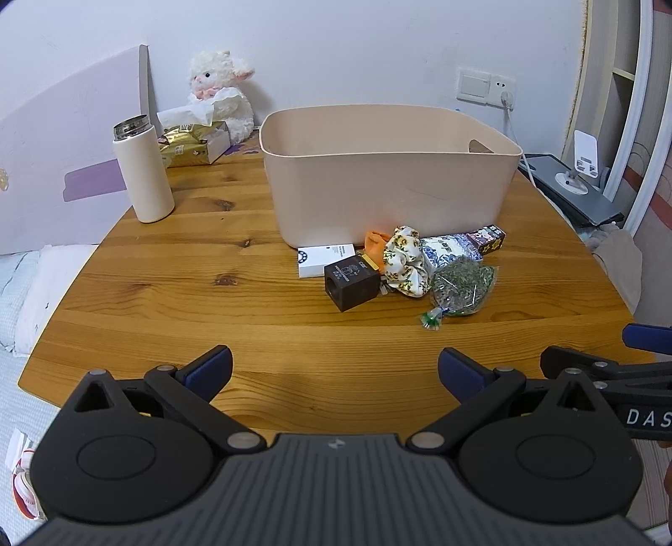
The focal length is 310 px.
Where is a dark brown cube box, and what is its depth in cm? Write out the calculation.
Position in the image: (352, 284)
Opposite edges: (325, 292), (379, 272)
Span in pixels = √((379 - 325)² + (292 - 272)²) = 58 px
Real span ≈ 5.2 cm
Depth = focal length × real span / span in pixels = 310 × 5.2 / 58 = 27.8 cm
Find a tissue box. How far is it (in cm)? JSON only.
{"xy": [195, 143], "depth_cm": 51.8}
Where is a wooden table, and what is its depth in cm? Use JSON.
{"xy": [168, 303], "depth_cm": 28.7}
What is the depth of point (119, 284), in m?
0.306
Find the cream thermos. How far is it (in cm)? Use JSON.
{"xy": [143, 172], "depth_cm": 34.7}
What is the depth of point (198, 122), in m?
0.522
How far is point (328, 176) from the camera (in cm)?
26.5
